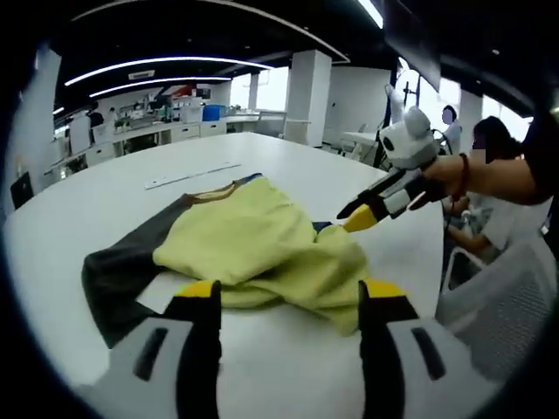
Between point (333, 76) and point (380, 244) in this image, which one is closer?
point (380, 244)

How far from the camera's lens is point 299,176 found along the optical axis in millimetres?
493

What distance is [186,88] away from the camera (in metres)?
5.097

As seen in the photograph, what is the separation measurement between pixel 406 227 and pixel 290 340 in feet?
1.009

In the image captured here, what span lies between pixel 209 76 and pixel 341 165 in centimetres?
744.9

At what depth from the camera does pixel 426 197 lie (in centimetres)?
22.2

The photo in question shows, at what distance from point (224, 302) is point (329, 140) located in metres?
5.570

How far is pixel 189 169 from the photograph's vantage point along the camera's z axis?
481mm

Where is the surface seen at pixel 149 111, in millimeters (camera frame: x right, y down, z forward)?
(-4483, -3090, 4159)

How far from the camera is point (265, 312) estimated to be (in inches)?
6.17

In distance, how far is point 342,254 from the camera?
0.492 ft

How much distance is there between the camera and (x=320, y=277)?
143 millimetres

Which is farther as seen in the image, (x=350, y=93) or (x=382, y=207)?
(x=350, y=93)

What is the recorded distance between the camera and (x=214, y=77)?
17.979 ft

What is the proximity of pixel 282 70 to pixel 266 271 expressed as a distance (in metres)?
6.335

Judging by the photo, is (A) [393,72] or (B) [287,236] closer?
(B) [287,236]

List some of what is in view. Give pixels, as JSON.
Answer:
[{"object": "yellow garment", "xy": [262, 244]}, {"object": "white table", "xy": [105, 209]}]

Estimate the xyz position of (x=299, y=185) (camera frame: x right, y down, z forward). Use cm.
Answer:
(2.9, -4.9, 44.1)
